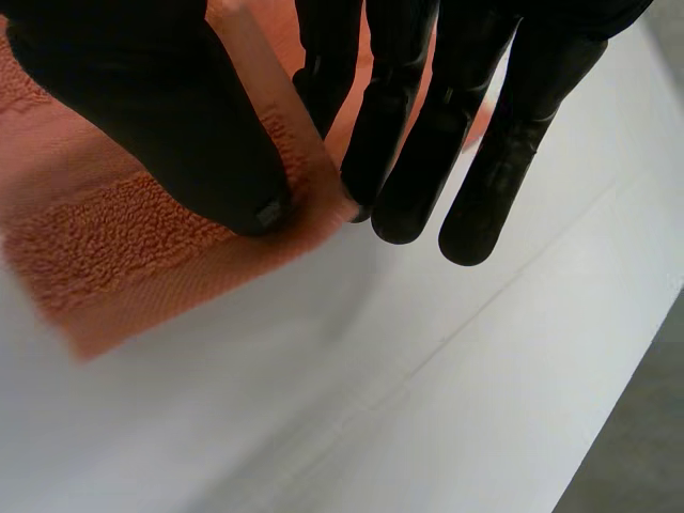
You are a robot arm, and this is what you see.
In this image, the depth of the surface at column 462, row 391 is roughly 9 inches.
In the real scene, the surface at column 620, row 373 and the surface at column 462, row 391 are separated by 6 inches, point to point.
The real-world distance between the surface at column 622, row 37 and the surface at column 36, row 432 is approximately 24 inches.
The camera's distance to the surface at column 339, row 346 comes out to 8 inches.
As the crow flies, the surface at column 415, row 305 to the surface at column 339, row 346 is 2 inches.
The surface at column 415, row 305 appears at a camera distance of 9 inches.
Along the camera's viewing axis, the surface at column 658, row 72 is 19 inches out.
The distance between the lens and the surface at column 36, row 432 is 6 inches.
